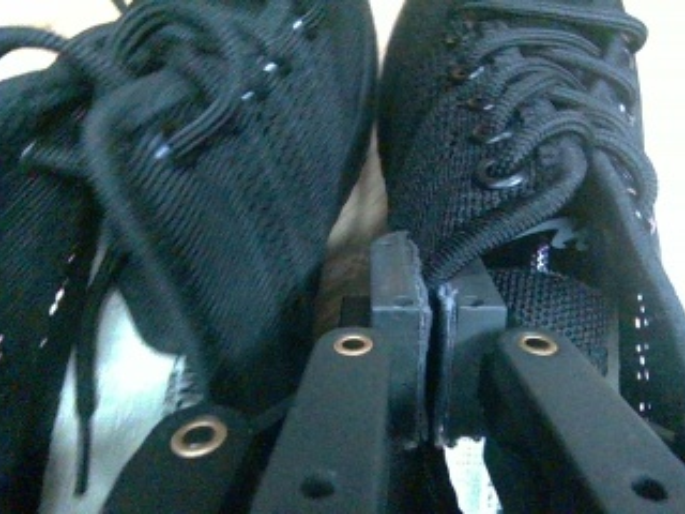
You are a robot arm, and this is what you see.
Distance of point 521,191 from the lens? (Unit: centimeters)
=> Estimated at 9.6 cm.
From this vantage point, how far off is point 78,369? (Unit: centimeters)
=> 17.6 cm from the camera.
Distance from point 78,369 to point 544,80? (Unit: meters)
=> About 0.181 m apart.
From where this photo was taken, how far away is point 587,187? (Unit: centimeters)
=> Close to 10.0 cm.
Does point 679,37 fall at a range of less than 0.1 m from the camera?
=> no
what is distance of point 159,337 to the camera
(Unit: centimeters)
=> That's 17.9 cm.
